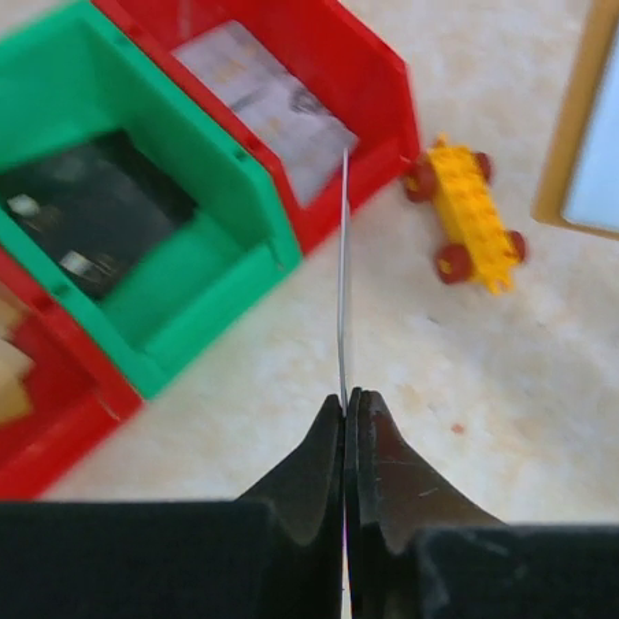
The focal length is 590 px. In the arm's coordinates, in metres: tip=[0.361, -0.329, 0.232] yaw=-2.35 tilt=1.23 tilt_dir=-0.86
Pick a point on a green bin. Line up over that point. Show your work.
Green bin: pixel (58, 85)
Spot straight below the gripper: (274, 484)
Offset right in the image: about -0.138 m
Offset up in the image: about 0.209 m
Image right, in the arm's axes = (cos(yaw), sin(yaw)) = (cos(-2.35), sin(-2.35)) = (-0.703, -0.711)
Image up, in the arm's axes = (-sin(yaw), cos(yaw)) = (0.711, -0.703)
Move = offset right * image right + offset up * image up = -0.138 * (-0.703, -0.711) + 0.209 * (0.711, -0.703) = (0.246, -0.049) m
Goal = tip + move = (0.361, -0.329) + (0.246, -0.049) = (0.607, -0.378) m
Length of the move = sqrt(0.246^2 + (-0.049)^2) = 0.251 m
Lined up before the move (within 0.02 m)? 0.251 >= 0.02, so no
